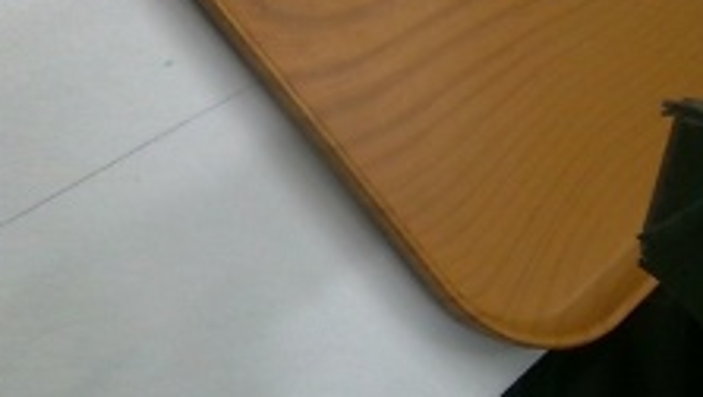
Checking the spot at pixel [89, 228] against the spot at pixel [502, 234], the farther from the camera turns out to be the spot at pixel [502, 234].
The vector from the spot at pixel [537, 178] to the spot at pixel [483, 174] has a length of 1.7 cm.
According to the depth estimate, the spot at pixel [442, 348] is 18.2 cm from the camera.
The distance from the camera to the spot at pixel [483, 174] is 20.3 cm.
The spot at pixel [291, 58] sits 19.9 cm from the camera.
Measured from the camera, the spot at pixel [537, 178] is 20.8 cm away.
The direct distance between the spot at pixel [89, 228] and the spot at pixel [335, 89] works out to 8.0 cm.
